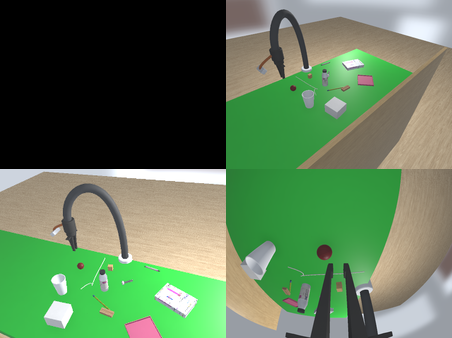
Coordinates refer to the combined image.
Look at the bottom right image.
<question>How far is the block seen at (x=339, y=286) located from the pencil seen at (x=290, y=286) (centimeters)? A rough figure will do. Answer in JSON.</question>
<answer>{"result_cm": 24}</answer>
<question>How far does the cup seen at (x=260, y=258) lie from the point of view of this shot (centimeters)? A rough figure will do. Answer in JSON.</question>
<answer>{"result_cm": 17}</answer>
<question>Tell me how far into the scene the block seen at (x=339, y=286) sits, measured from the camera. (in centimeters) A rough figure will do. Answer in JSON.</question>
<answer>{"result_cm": 34}</answer>
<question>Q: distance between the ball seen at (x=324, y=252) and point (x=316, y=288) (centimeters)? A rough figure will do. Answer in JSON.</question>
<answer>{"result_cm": 25}</answer>
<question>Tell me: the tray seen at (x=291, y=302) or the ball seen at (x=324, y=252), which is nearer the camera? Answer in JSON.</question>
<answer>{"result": "ball"}</answer>
